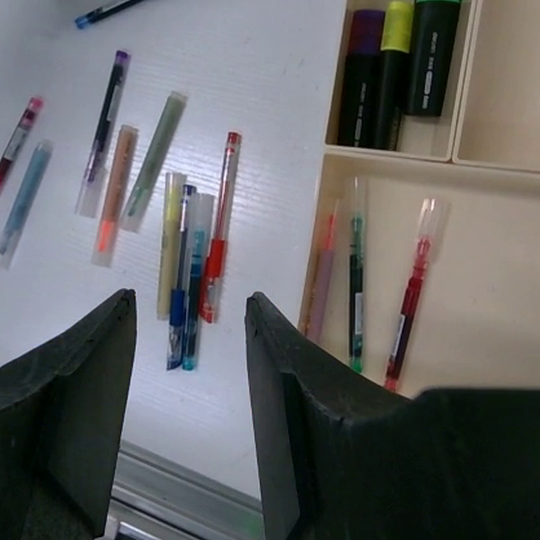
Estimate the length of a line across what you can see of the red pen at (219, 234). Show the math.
True size ≈ 14.7 cm
Edge pixels: (206, 320), (236, 133)
Size in the image = √((236 - 206)² + (320 - 133)²) = 189 px
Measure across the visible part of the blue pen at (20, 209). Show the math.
True size ≈ 11.9 cm
Edge pixels: (0, 265), (46, 141)
Size in the image = √((46 - 0)² + (265 - 141)²) = 132 px
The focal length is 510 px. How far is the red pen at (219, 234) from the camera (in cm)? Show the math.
Depth = focal length · true size / size in the image = 510 · 14.7 / 189 = 39.7 cm
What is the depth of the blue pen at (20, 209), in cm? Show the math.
Depth = focal length · true size / size in the image = 510 · 11.9 / 132 = 46.0 cm
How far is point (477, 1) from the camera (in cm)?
28.4
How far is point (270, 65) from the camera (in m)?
0.388
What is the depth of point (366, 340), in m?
0.366
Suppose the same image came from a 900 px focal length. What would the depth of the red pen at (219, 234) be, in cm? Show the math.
Depth = focal length · true size / size in the image = 900 · 14.7 / 189 = 70.0 cm
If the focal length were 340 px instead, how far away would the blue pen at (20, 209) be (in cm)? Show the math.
Depth = focal length · true size / size in the image = 340 · 11.9 / 132 = 30.7 cm
